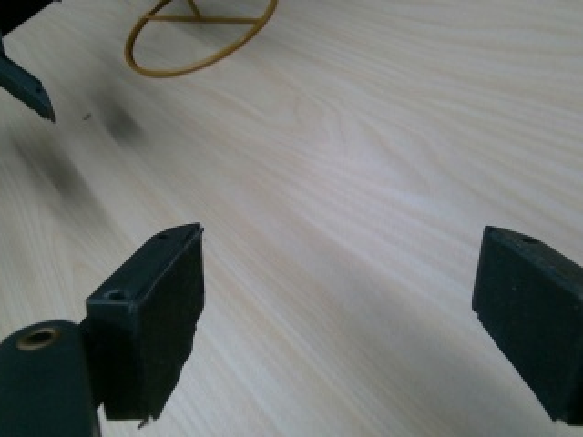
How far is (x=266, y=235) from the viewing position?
223 mm

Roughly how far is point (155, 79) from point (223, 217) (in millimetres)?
183

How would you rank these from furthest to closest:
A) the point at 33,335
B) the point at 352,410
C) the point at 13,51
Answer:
the point at 13,51, the point at 352,410, the point at 33,335

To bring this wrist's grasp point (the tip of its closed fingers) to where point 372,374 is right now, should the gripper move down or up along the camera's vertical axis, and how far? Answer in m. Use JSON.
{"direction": "down", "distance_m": 0.060}

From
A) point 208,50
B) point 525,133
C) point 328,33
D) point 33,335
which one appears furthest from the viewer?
point 208,50

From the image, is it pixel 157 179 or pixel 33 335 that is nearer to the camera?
pixel 33 335

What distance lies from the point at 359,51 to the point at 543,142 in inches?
5.54

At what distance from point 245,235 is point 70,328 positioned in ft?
0.54

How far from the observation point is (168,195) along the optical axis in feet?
0.88

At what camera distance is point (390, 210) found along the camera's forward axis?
206 millimetres

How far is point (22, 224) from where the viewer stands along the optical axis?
303mm

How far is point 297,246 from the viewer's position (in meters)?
0.21

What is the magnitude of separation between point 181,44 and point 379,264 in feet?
0.96

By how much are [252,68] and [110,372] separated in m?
0.28

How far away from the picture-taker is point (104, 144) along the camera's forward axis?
1.061 ft

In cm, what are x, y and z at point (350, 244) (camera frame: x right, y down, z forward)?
(3.0, 1.4, 20.2)

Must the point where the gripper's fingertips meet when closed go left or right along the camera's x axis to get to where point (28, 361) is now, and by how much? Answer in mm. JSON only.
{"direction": "left", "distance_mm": 49}

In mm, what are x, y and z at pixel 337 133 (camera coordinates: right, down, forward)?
(29, -53, 246)

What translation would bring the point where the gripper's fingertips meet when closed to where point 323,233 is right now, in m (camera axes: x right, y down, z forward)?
(0.006, 0.002, 0.099)

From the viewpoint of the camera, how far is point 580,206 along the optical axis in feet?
0.58

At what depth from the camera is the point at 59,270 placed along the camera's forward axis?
0.26 m

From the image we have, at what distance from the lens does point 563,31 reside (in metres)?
0.23

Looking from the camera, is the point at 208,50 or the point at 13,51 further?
the point at 13,51

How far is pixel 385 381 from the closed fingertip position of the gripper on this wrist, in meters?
0.09

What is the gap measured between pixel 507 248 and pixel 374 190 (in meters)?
0.13

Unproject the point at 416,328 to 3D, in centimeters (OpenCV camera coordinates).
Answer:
(5.4, 4.8, 17.1)
